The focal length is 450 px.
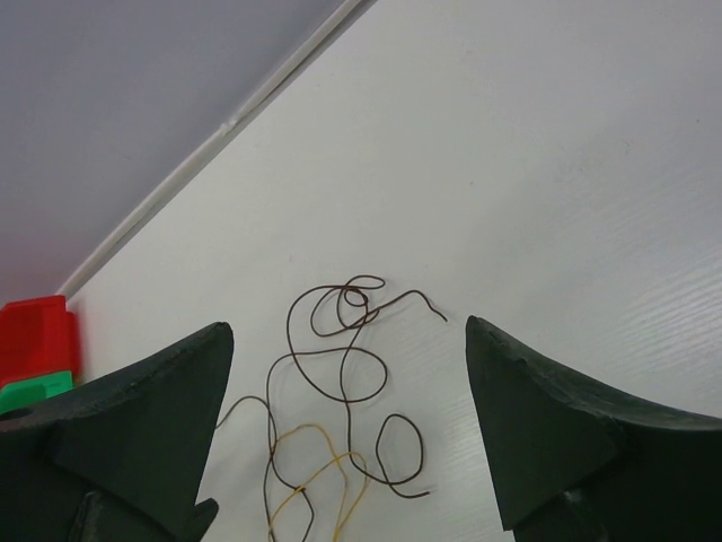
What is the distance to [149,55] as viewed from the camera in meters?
0.461

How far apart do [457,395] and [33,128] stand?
1.714 ft

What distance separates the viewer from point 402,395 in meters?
0.335

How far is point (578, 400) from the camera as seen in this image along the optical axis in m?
0.081

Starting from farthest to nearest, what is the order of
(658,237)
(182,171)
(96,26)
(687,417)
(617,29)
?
(182,171)
(96,26)
(617,29)
(658,237)
(687,417)

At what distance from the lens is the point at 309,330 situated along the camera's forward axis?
1.308 feet

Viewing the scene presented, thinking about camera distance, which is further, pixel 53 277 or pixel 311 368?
pixel 53 277

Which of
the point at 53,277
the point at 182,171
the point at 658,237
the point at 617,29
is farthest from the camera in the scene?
the point at 53,277

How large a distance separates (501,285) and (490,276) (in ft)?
0.035

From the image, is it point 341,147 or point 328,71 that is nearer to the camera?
point 341,147

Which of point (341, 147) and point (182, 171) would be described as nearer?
point (341, 147)

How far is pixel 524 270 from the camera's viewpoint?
0.306m

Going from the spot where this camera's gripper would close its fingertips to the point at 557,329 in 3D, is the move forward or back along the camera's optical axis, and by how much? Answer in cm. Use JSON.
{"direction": "forward", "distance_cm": 13.6}

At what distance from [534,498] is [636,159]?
0.265 m

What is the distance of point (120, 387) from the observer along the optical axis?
0.295 ft

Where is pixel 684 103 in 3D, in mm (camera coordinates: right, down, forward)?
(200, -106, 274)

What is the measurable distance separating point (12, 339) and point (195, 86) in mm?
469

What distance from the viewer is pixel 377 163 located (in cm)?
40.0

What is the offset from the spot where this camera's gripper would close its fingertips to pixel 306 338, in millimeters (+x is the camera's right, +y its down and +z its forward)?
(-46, 38, 250)

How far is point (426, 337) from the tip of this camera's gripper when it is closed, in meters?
0.195

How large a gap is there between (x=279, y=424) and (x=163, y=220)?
328 mm

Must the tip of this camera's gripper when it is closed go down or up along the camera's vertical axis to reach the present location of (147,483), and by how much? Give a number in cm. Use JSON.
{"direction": "down", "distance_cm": 2.4}

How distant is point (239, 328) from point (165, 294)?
0.475ft

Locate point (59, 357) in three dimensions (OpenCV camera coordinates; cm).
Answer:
(-39.9, 10.9, 57.8)

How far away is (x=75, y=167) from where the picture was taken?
541mm

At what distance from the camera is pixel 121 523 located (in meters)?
0.082

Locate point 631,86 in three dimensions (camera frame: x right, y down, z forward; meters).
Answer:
(0.179, -0.125, 0.294)
